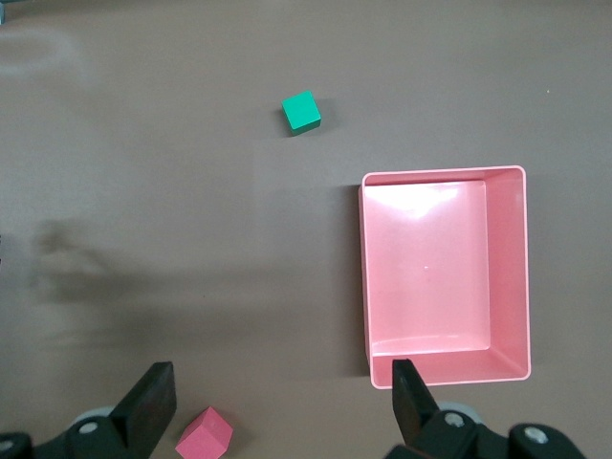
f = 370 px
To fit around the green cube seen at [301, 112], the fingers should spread five centimetres.
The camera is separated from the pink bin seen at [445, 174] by fifty-seven centimetres.
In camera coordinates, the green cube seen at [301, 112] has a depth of fifty-nine centimetres.
